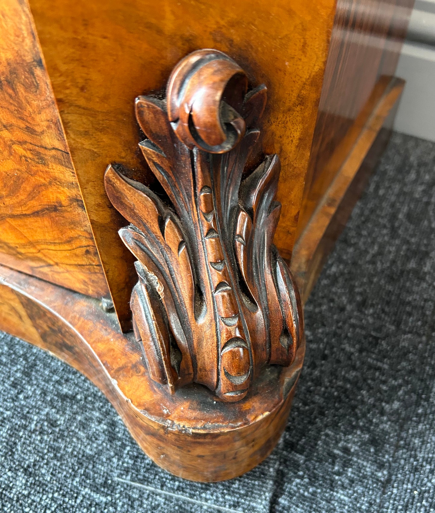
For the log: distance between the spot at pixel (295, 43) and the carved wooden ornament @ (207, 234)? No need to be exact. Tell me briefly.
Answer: Somewhere around 0.10 m.
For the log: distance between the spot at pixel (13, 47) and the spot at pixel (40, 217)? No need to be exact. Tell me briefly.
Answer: Somewhere around 0.11 m.
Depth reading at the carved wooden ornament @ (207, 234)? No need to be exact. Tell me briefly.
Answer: About 0.36 m.
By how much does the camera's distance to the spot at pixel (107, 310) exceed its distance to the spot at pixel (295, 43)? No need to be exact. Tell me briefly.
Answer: Roughly 0.11 m.
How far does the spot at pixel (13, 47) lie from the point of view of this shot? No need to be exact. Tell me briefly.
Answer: About 0.34 m from the camera.
